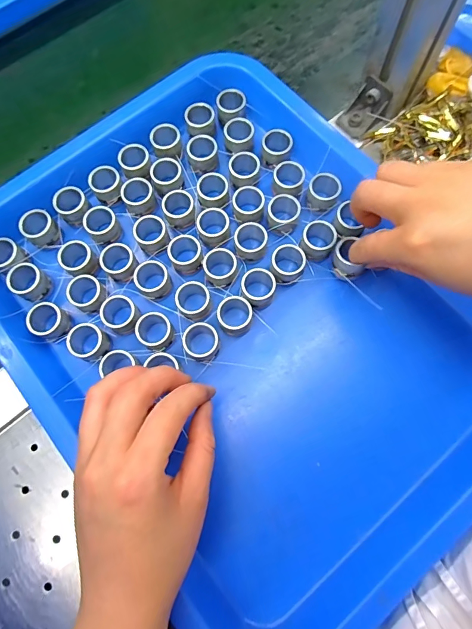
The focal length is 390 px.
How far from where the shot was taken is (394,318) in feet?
0.952

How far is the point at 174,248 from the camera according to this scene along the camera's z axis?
30.5cm

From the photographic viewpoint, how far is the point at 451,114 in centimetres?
32.9

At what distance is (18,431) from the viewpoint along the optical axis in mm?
282

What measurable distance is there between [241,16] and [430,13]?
8.18 inches

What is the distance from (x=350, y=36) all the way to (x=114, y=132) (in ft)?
0.839

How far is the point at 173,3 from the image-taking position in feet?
1.306

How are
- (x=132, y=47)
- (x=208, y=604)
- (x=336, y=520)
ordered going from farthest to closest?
1. (x=132, y=47)
2. (x=336, y=520)
3. (x=208, y=604)

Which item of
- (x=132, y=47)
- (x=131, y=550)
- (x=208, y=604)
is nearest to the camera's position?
(x=131, y=550)

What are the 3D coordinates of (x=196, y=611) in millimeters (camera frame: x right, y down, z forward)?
(-22, 166, 218)

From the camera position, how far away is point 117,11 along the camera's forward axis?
1.309ft

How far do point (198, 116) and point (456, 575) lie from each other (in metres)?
0.369

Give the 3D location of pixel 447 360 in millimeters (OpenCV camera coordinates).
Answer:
(153, 34, 282)

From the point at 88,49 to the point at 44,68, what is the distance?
0.047 meters

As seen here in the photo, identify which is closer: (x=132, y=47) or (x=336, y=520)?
(x=336, y=520)

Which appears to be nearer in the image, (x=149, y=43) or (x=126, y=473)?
(x=126, y=473)

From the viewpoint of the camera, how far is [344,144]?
301 millimetres

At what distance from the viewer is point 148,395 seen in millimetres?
208

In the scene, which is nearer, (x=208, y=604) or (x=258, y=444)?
(x=208, y=604)

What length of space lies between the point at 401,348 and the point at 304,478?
0.384 feet

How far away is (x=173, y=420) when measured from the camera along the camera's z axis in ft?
0.641

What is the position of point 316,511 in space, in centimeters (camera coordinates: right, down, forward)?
(5.3, 13.1, 25.7)

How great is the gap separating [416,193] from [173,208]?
180 mm
